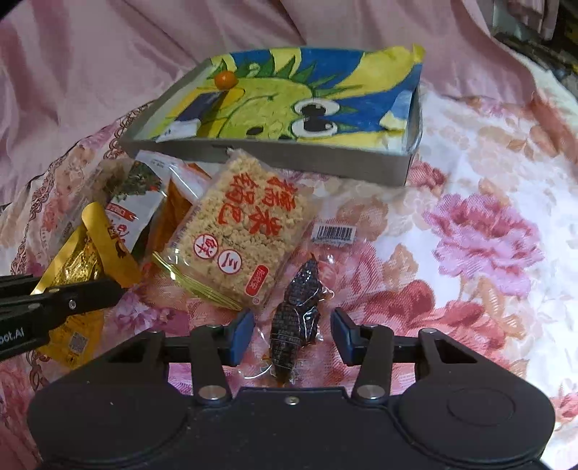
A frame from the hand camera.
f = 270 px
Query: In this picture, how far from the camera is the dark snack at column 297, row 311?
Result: Around 0.176 m.
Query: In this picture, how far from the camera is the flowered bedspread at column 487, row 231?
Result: Around 0.183 m.
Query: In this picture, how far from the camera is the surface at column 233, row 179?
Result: Around 0.180 m.
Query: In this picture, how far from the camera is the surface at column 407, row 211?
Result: Around 0.200 m.
